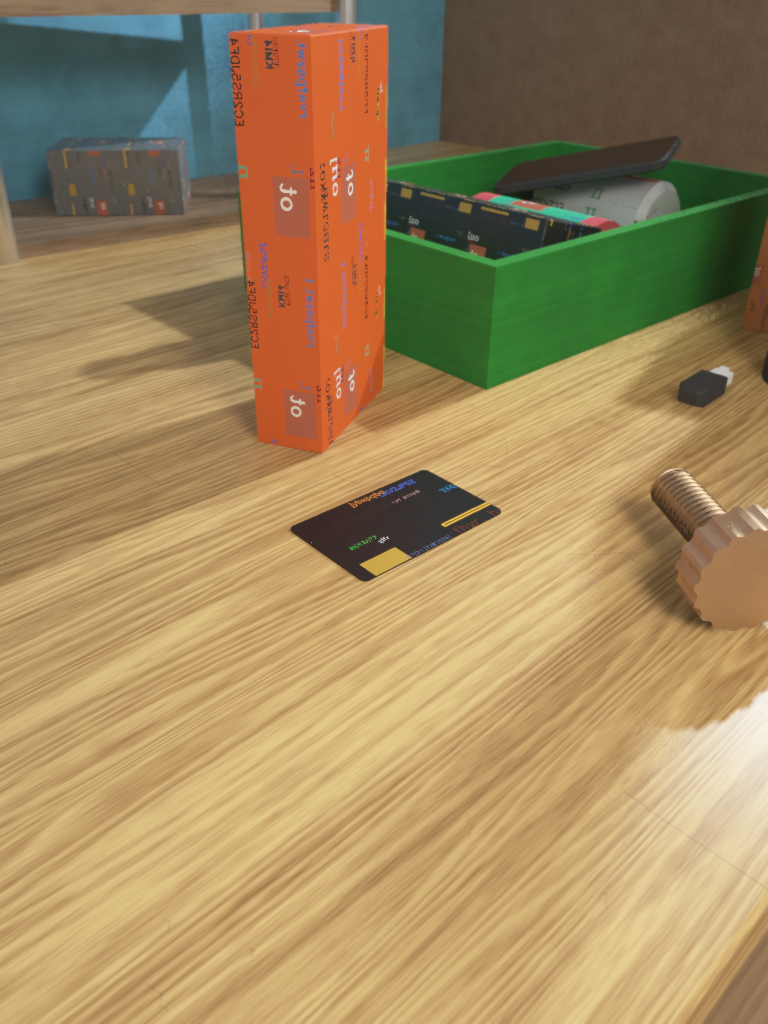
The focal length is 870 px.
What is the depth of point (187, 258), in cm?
76.4
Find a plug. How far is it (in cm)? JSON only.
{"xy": [704, 386], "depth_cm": 50.8}
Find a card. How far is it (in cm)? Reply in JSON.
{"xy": [394, 524], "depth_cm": 39.8}
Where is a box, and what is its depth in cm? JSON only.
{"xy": [119, 176], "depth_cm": 83.0}
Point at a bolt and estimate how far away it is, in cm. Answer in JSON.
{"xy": [717, 552], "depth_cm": 31.4}
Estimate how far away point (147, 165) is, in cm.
82.7
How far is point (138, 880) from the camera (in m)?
0.242
